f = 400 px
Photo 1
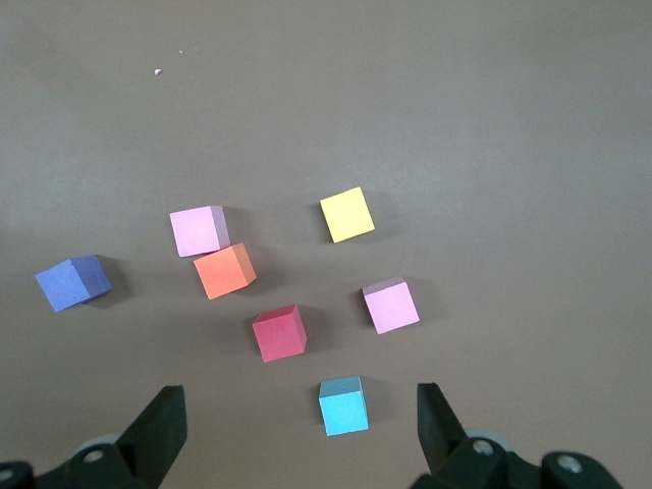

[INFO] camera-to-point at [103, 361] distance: 629 mm
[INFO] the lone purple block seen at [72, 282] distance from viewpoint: 555 mm
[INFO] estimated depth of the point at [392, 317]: 553 mm
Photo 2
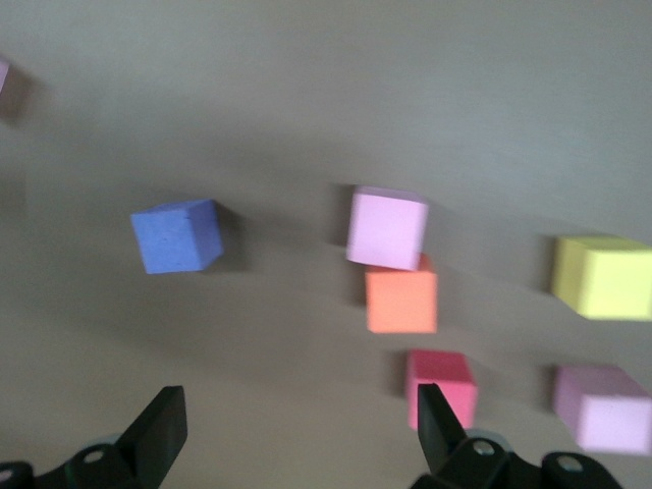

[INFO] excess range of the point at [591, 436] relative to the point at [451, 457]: 279 mm
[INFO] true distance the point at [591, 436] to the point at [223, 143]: 468 mm
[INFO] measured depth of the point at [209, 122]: 400 mm
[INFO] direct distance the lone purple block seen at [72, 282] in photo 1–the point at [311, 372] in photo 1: 372 mm
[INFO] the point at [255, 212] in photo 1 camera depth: 604 mm
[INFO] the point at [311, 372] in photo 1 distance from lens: 620 mm
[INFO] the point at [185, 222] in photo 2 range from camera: 364 mm
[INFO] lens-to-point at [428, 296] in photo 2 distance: 357 mm
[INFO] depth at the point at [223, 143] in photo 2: 404 mm
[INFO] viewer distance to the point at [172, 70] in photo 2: 390 mm
